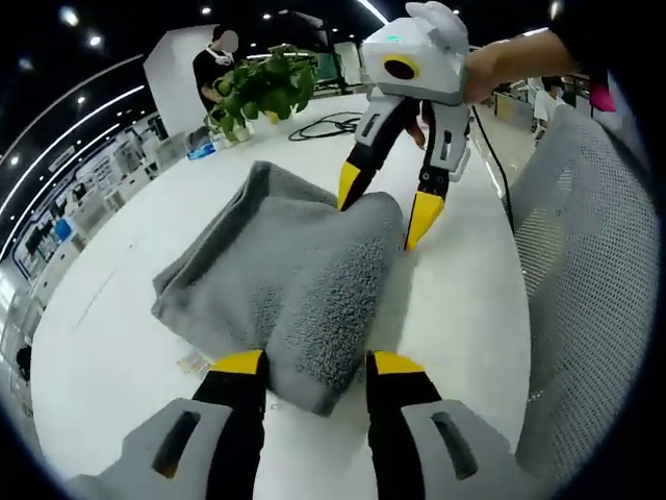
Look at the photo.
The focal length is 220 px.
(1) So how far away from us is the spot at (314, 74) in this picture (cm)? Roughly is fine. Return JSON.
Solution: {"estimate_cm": 51}
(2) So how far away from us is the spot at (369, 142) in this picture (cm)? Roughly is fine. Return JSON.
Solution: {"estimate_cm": 18}
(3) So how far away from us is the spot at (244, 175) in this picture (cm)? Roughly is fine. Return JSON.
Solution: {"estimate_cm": 40}
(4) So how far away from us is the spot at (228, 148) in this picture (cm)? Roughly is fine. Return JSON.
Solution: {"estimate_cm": 67}
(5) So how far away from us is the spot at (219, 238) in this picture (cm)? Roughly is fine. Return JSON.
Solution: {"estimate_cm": 18}
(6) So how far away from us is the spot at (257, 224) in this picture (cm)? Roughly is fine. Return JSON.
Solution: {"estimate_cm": 19}
